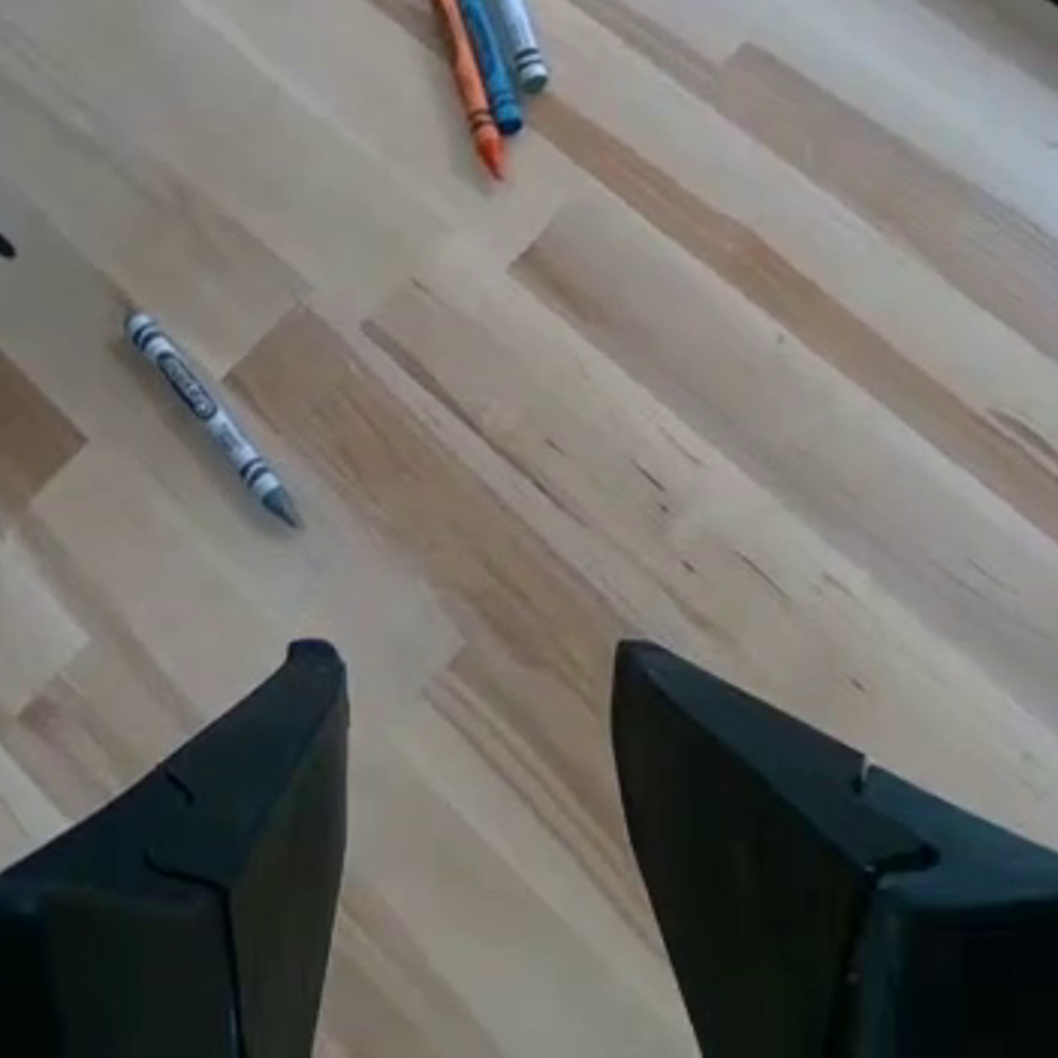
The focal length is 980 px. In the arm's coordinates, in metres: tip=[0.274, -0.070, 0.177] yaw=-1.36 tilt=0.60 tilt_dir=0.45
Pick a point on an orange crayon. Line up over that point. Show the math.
Orange crayon: at (486, 137)
Going straight down, the gripper lands at: (538, 715)
Error right in the picture ≈ -0.011 m
Error up in the picture ≈ 0.187 m
Picture right, in the arm's axes = (cos(yaw), sin(yaw)) = (cos(-1.36), sin(-1.36)) = (0.209, -0.978)
Picture up, in the arm's axes = (-sin(yaw), cos(yaw)) = (0.978, 0.209)
Move = error right * picture right + error up * picture up = -0.011 * (0.209, -0.978) + 0.187 * (0.978, 0.209) = (0.181, 0.050) m
Target = tip + move = (0.274, -0.070) + (0.181, 0.050) = (0.455, -0.020) m
Distance to move = sqrt(0.181^2 + 0.050^2) = 0.188 m
Lined up before the move (within 0.02 m)? 0.188 >= 0.02, so no
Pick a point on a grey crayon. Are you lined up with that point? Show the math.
Grey crayon: at (146, 333)
Going straight down, the gripper lands at: (538, 715)
Error right in the picture ≈ -0.125 m
Error up in the picture ≈ 0.124 m
Picture right, in the arm's axes = (cos(yaw), sin(yaw)) = (cos(-1.36), sin(-1.36)) = (0.209, -0.978)
Picture up, in the arm's axes = (-sin(yaw), cos(yaw)) = (0.978, 0.209)
Move = error right * picture right + error up * picture up = -0.125 * (0.209, -0.978) + 0.124 * (0.978, 0.209) = (0.095, 0.148) m
Target = tip + move = (0.274, -0.070) + (0.095, 0.148) = (0.369, 0.078) m
Distance to move = sqrt(0.095^2 + 0.148^2) = 0.176 m
Lined up (within 0.02 m)? 0.176 >= 0.02, so no
